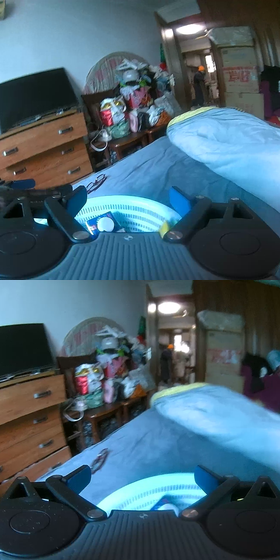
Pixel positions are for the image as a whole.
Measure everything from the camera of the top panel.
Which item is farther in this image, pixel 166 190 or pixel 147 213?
pixel 166 190

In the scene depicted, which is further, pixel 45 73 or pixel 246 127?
pixel 45 73

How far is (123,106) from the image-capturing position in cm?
170.2

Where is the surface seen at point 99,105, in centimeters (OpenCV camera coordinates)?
(-45.6, -39.8, 177.3)

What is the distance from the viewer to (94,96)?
1758mm

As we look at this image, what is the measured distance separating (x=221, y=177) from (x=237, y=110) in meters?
0.516

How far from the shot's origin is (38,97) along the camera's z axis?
1.282 m

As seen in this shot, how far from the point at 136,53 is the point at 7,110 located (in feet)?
6.167

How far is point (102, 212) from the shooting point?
1.292ft

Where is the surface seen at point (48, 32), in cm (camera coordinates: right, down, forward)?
(-101.7, -127.8, 132.3)

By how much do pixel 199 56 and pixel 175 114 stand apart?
12.962 feet

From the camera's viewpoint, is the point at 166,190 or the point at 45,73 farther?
the point at 45,73

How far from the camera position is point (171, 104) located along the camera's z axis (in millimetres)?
2130

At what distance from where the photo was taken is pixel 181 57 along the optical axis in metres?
2.694

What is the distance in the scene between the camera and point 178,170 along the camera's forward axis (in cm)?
71.4

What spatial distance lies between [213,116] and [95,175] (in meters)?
0.757

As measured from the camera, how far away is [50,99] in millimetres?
1346

